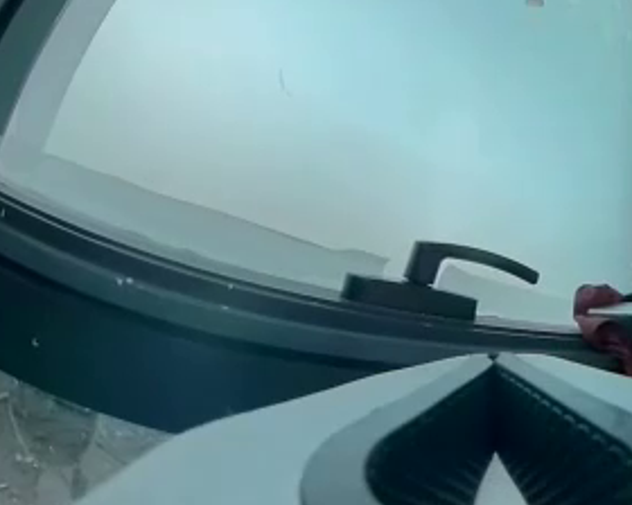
Looking through the camera, the point at (186, 285) is about 23.1 cm away.
In terms of distance to the camera, between the point at (335, 449) and the point at (208, 388) the larger belongs to the point at (208, 388).
The real-world distance between the point at (522, 197) and the point at (603, 147) is approximately 17.8 cm.
The point at (278, 373) is at a depth of 23.6 cm.
The direct distance between the point at (335, 449) and the point at (292, 391) works out to 17.4 cm.
The real-world distance between the point at (208, 388) and the point at (186, 285) is approximately 6.5 cm.
